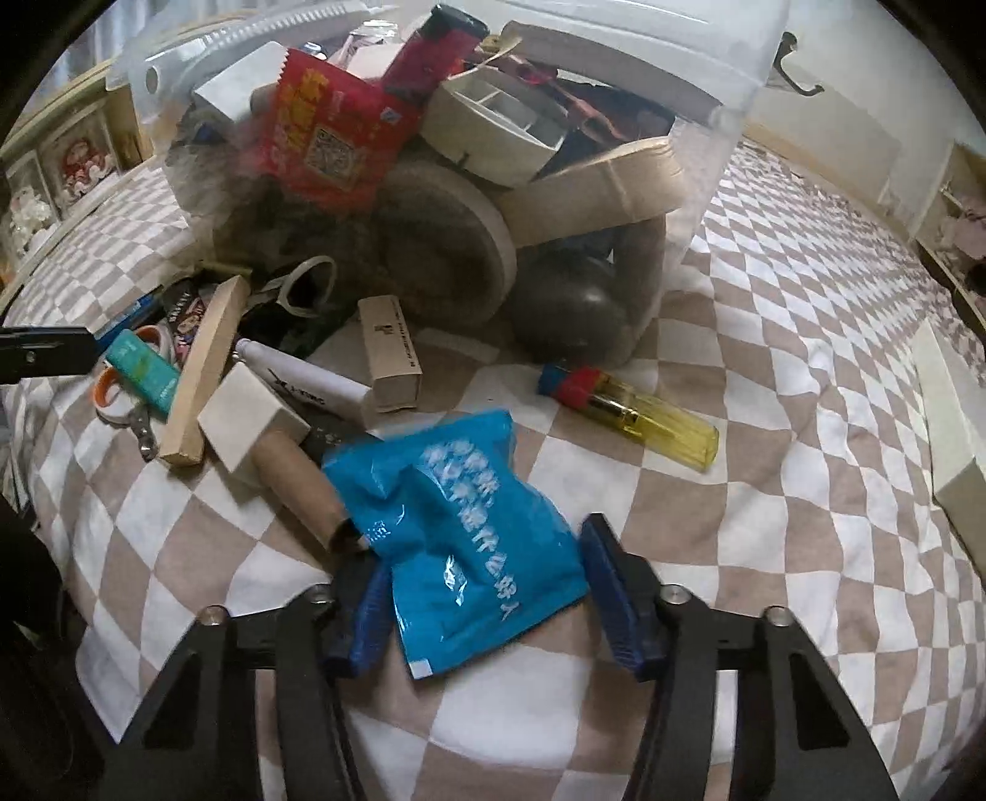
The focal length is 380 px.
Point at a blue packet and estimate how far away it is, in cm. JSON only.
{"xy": [456, 530], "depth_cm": 9.8}
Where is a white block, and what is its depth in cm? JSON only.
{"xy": [246, 419], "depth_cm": 12.1}
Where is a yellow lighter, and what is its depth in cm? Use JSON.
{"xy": [647, 413], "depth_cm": 15.8}
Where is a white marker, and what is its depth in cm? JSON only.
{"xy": [302, 382], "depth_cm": 14.2}
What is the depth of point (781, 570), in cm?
12.1
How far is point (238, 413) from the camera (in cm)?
12.3
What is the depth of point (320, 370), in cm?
14.4
